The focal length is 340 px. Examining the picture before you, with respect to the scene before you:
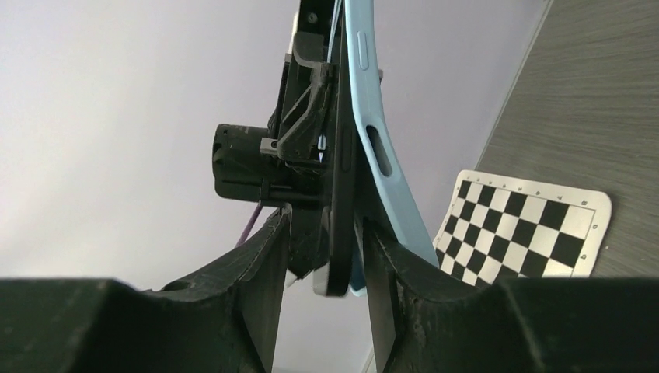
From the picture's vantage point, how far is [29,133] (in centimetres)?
59.7

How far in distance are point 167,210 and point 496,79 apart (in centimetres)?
72.5

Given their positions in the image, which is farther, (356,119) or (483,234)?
(483,234)

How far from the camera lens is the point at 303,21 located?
26.4cm

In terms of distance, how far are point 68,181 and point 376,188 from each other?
716 mm

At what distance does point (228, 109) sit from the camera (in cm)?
63.5

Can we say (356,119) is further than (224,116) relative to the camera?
No

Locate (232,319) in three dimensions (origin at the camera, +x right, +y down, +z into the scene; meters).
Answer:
(-0.019, 0.026, 0.066)

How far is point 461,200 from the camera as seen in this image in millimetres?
662

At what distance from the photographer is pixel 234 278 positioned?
0.265 ft

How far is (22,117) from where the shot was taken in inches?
23.16

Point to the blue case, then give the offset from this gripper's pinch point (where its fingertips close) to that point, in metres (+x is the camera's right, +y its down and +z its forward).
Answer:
[381, 140], offset (0.022, -0.034, -0.026)

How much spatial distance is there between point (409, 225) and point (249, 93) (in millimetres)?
578

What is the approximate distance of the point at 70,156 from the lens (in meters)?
0.617

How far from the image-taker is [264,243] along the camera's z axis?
0.361 ft

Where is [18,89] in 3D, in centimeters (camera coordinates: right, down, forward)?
(-54.2, -16.9, 57.6)

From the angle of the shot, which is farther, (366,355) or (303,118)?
(366,355)

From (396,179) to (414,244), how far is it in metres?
0.024

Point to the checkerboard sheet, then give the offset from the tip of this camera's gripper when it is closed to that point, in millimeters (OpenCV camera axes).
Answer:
(528, 233), offset (287, 49, 330)
